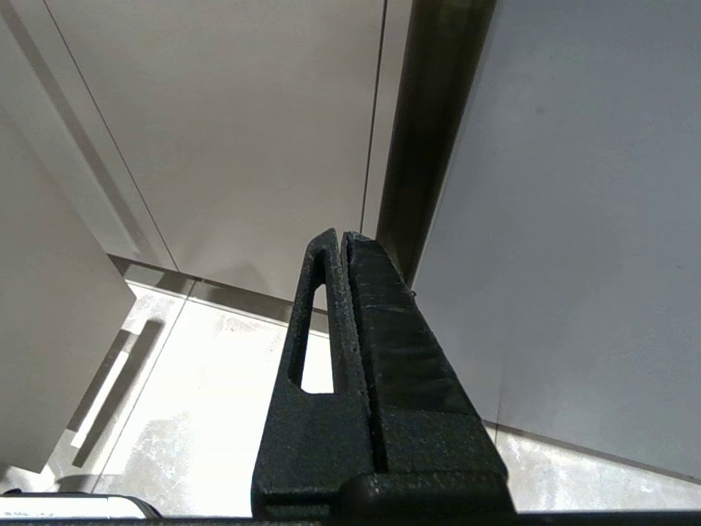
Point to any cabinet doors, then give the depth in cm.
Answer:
(x=247, y=131), 49 cm
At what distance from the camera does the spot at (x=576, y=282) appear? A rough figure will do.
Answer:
44 cm
